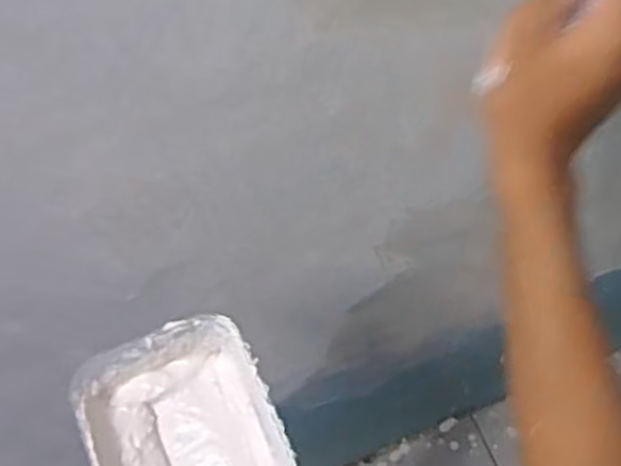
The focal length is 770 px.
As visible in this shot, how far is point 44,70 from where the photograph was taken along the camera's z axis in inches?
16.41

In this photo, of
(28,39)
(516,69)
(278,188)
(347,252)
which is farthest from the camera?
(347,252)

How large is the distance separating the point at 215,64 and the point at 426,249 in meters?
0.417

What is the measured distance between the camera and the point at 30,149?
0.456 metres

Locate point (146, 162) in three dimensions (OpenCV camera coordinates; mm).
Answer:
(-106, -46, 514)

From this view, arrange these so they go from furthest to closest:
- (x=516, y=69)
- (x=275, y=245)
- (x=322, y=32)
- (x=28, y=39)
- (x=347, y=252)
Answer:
(x=347, y=252) > (x=275, y=245) > (x=322, y=32) > (x=28, y=39) > (x=516, y=69)

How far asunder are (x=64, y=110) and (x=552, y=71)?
0.265 m

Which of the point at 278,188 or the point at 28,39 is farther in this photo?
the point at 278,188

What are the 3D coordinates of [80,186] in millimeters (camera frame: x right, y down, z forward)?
(-145, -29, 504)

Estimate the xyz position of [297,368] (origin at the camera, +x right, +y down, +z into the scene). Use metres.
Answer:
(-0.016, 0.162, 0.915)

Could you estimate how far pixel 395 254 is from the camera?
0.782 m

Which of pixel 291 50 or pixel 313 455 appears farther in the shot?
pixel 313 455

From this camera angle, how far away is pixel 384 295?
2.819 ft

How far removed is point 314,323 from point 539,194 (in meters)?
0.493

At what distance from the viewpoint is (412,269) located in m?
0.840

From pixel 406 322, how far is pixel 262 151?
46.5cm

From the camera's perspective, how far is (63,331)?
638 millimetres

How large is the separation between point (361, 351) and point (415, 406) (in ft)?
1.637

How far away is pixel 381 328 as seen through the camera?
0.930 metres

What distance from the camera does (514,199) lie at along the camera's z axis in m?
0.378

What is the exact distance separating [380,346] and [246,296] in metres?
0.313

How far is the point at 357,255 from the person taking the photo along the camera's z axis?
754 millimetres

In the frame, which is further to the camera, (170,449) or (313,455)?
(313,455)
